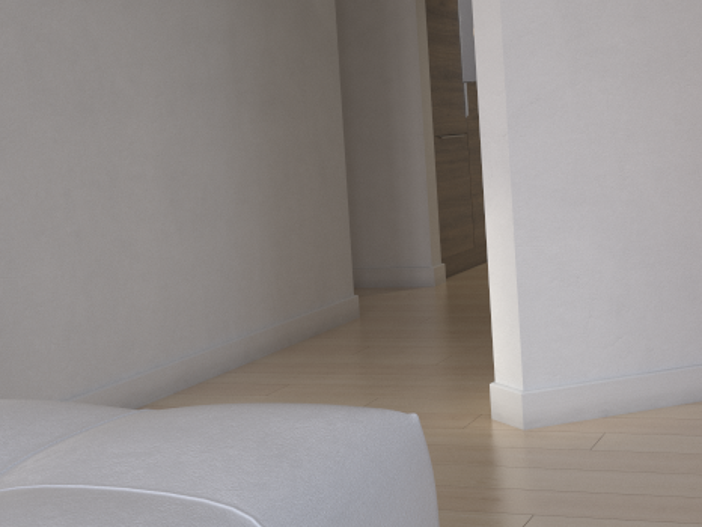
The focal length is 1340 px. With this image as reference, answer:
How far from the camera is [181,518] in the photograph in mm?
1367

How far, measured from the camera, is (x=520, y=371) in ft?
11.5

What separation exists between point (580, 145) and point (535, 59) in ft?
0.86

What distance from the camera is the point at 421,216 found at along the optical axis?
6.72 meters

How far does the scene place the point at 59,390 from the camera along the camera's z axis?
3744mm

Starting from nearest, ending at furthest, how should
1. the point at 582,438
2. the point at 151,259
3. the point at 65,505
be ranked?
the point at 65,505, the point at 582,438, the point at 151,259

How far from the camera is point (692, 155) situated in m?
3.66

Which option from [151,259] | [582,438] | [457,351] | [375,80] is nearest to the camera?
[582,438]

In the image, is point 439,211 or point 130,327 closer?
point 130,327

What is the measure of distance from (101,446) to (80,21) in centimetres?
246

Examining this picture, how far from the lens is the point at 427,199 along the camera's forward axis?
6704 millimetres

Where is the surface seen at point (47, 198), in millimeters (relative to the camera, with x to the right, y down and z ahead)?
(-846, -183, 3701)

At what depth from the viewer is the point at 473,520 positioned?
8.97 feet

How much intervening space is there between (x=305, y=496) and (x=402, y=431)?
32 centimetres

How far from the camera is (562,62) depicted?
349 cm

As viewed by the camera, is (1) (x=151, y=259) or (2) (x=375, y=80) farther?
(2) (x=375, y=80)

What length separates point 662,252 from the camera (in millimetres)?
3642

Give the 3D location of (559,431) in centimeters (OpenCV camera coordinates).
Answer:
(53, 43, 345)

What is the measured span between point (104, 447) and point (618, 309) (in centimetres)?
222

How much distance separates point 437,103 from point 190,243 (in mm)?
2748

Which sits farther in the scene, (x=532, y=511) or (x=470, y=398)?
(x=470, y=398)

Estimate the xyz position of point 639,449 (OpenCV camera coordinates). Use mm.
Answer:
(686, 441, 3220)

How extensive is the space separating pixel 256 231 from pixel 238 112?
45cm
